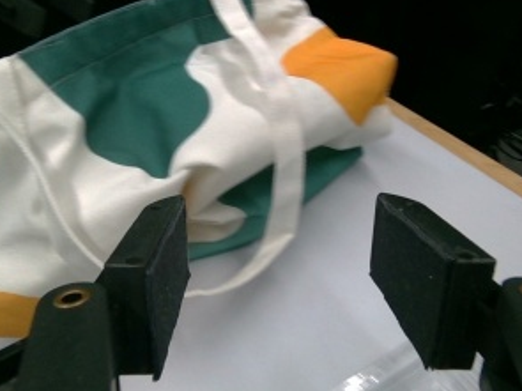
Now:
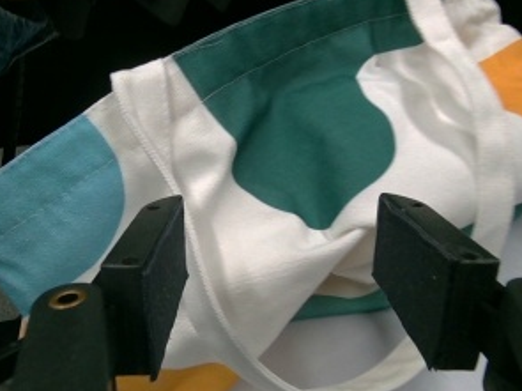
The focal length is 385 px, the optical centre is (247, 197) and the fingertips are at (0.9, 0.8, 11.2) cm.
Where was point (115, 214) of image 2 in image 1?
out of view
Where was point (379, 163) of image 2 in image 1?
[196, 121]
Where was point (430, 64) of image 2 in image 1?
[243, 49]
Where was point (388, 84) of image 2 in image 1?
[210, 66]
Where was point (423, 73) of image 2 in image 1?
[242, 56]
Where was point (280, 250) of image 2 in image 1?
[125, 192]
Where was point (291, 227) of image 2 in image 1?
[135, 176]
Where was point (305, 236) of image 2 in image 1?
[146, 181]
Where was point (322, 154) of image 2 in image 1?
[159, 122]
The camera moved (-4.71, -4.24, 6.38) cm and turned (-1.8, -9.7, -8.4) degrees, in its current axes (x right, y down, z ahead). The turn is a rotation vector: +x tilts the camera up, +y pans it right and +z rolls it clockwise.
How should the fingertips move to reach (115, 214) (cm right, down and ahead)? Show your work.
Same point in image 1: out of view, so can't triangulate
Depth by eye: about 17.4 cm
Right of the camera = (x - centre x) * depth / focal length = (115 - 247) * 17.4 / 385 = -6.0 cm
Down from the camera = (y - centre y) * depth / focal length = (214 - 197) * 17.4 / 385 = 0.8 cm
From the fingertips = (right, down, depth) - fingertips = (-6.0, 0.8, 17.4) - (0.9, 0.8, 11.2) = (-6.9, 0.0, 6.2) cm
Would the fingertips close on that exact spot? no
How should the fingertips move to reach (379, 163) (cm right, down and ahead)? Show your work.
Same point in image 1: (196, 121)
Lens distortion: small
Corrected for the turn = (196, 121) rotated by (1.8, 9.7, 8.4) degrees = (274, 107)
Parallax in x = 274 - 379 = -105 px
Pixels from centre = 274 - 247 = 27 px
Depth = (focal length * move right - pixels from centre * move ahead) / parallax = (385 * (-4.71) - 27 * 6.38) / (-105) = (-1813.35 - 172.26) / (-105) = -1985.61 / (-105) = 18.9 cm
Right of the camera = (x - centre x) * depth / focal length = (379 - 247) * 18.9 / 385 = 6.5 cm
Down from the camera = (y - centre y) * depth / focal length = (163 - 197) * 18.9 / 385 = -1.7 cm
From the fingertips = (right, down, depth) - fingertips = (6.5, -1.7, 18.9) - (0.9, 0.8, 11.2) = (5.6, -2.5, 7.7) cm
Would the fingertips close on that exact spot? no
